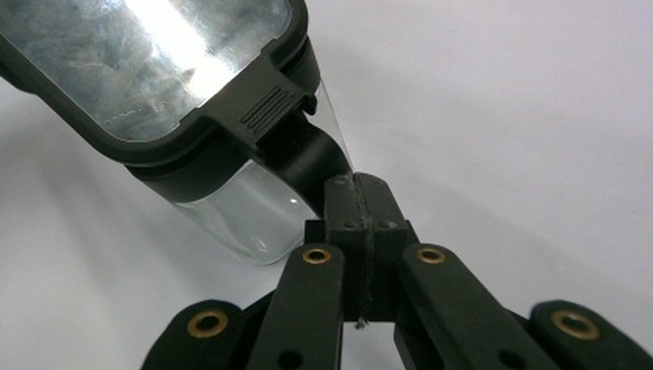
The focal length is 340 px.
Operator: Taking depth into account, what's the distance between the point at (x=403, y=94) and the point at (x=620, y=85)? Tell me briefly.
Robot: My estimate is 0.106m.
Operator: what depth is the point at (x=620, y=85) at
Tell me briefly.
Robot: Close to 0.168m.
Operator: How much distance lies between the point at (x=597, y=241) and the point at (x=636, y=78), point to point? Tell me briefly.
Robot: 0.095m or so.
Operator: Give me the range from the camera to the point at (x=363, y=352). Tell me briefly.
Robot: Depth: 0.134m.
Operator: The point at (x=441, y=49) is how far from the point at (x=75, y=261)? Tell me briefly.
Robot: The distance is about 0.259m.
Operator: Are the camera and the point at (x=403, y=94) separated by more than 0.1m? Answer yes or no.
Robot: Yes.
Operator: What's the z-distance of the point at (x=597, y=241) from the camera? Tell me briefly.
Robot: Estimated at 0.133m.
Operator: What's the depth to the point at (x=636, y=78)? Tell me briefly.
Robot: It's roughly 0.168m from the lens.
